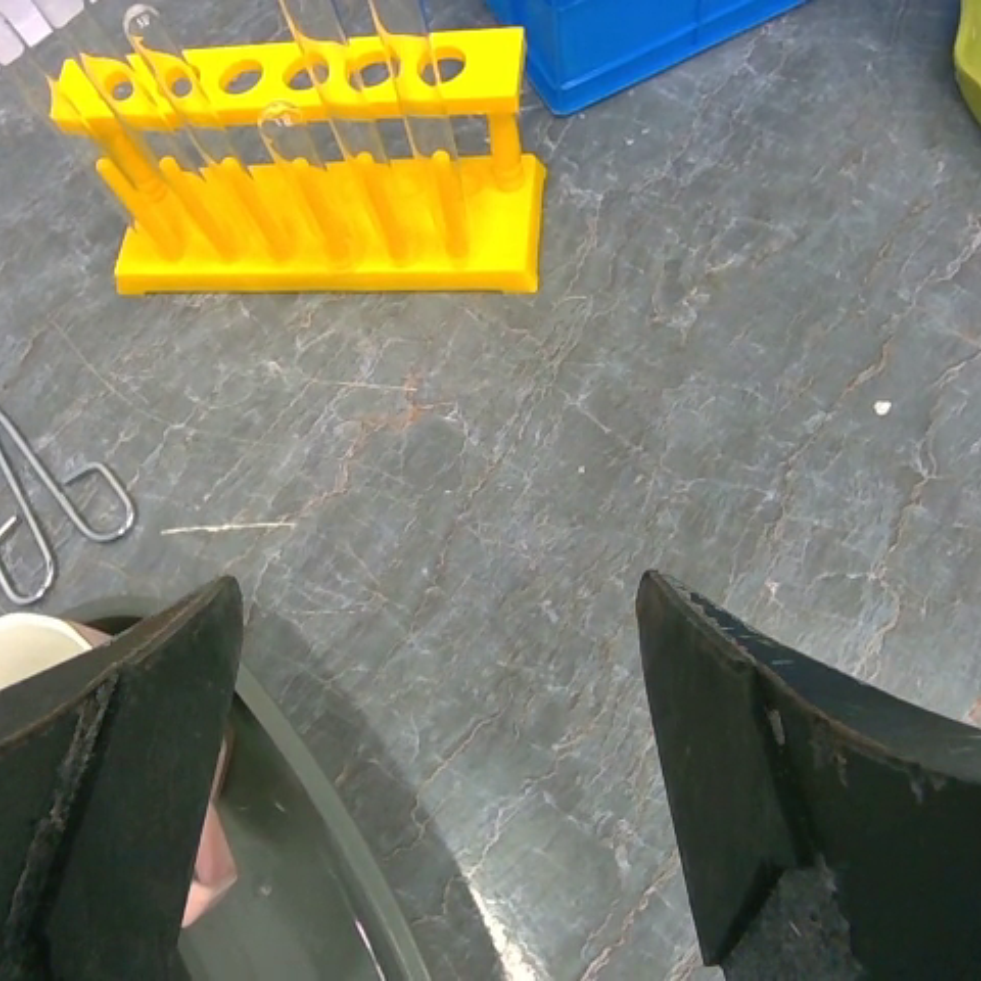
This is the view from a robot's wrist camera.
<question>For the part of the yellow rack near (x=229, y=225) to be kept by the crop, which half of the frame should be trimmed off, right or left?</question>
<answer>right</answer>
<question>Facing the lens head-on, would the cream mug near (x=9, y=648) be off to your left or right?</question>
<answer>right</answer>
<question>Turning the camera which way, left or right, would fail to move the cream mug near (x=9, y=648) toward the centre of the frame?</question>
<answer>right</answer>
